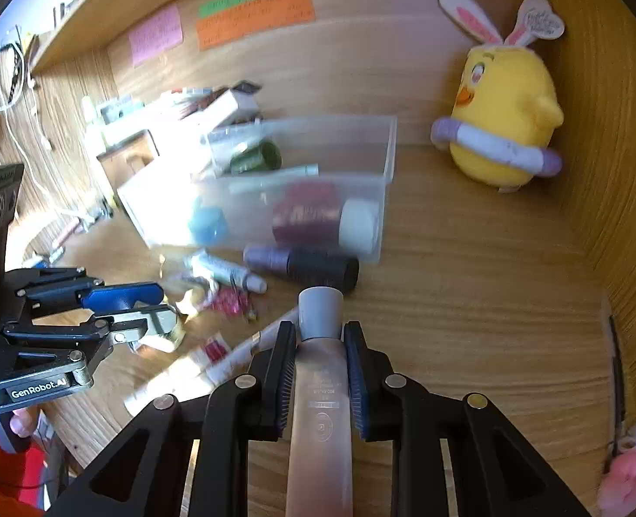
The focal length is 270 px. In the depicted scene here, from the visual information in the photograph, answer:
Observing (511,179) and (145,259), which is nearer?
(511,179)

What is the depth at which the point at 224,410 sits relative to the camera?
0.202 feet

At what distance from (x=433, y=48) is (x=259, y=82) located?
0.898ft

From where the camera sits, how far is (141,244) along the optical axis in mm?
275

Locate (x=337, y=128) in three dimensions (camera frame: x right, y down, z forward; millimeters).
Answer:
(22, -146, 277)

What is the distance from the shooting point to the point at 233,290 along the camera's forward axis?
7.55 inches

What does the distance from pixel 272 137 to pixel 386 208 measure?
0.544 feet

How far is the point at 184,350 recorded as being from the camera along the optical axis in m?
0.162

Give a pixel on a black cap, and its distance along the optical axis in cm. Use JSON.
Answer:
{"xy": [304, 263], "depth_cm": 17.7}

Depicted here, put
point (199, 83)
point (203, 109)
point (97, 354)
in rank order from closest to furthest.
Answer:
point (97, 354) < point (203, 109) < point (199, 83)

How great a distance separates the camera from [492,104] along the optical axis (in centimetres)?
18.8

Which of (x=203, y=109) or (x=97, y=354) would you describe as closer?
(x=97, y=354)

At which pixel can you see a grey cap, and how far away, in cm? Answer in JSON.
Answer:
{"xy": [320, 314], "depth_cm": 11.2}

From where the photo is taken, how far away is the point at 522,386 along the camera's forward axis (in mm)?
109

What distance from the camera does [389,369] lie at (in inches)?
3.29

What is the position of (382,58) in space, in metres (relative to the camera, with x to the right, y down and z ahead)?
(0.091, -0.285, 0.297)

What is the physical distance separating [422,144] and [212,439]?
1.420 feet

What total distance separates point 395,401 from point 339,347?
0.127 feet

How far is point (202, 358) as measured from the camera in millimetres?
145

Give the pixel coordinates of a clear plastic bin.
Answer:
(387, 150)

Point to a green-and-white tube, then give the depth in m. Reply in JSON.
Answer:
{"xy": [226, 272], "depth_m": 0.196}
